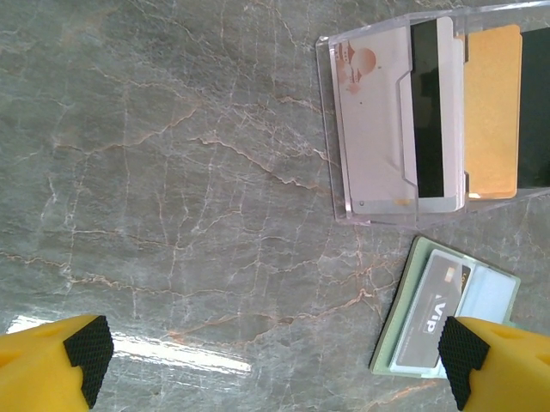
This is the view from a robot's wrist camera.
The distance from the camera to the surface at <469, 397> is 81 mm.
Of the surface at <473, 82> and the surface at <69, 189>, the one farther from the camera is the surface at <473, 82>.
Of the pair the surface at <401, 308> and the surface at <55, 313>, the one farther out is the surface at <401, 308>.
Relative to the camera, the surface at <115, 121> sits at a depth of 142 mm.
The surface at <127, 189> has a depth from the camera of 149 mm.
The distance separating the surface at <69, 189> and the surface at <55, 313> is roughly 54 mm.
